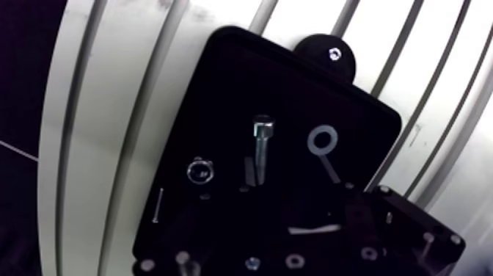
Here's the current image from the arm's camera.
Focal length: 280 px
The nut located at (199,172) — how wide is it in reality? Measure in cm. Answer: 2 centimetres.
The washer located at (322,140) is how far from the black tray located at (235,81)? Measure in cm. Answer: 8 centimetres.
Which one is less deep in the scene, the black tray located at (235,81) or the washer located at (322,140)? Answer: The black tray.
